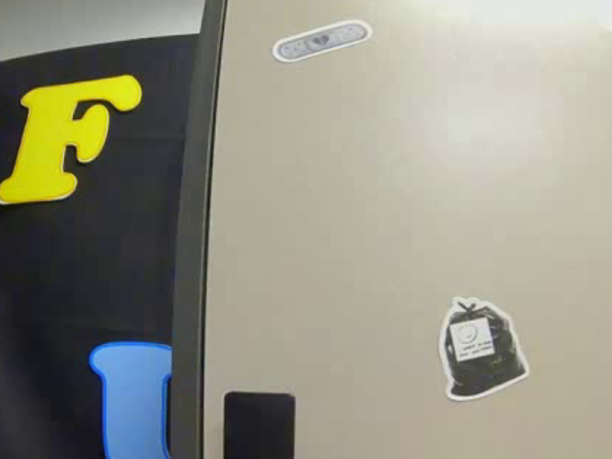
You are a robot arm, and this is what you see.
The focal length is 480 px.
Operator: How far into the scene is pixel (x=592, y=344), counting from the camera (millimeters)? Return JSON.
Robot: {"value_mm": 186}
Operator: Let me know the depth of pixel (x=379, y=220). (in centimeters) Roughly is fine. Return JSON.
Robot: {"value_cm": 22}
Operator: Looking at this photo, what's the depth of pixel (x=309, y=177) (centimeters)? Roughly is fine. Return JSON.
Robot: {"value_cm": 23}
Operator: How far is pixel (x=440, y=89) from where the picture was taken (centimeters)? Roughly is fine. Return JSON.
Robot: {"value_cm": 24}
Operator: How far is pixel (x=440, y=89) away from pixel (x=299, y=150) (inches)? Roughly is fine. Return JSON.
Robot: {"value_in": 3}
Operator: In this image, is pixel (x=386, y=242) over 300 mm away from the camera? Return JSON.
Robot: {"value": false}
